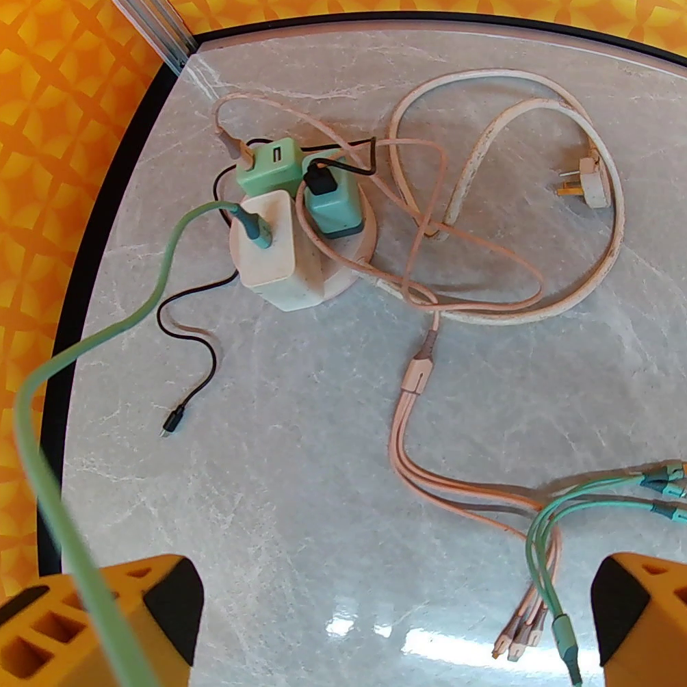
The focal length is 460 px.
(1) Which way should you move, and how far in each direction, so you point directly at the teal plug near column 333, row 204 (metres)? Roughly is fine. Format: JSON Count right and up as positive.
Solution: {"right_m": -0.01, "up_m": 0.04}
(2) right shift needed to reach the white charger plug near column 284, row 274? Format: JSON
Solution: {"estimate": false}
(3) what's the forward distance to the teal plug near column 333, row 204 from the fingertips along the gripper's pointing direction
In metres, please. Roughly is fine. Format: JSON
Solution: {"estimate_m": 0.20}
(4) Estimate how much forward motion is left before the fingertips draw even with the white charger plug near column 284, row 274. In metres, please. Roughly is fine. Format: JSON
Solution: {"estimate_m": 0.16}
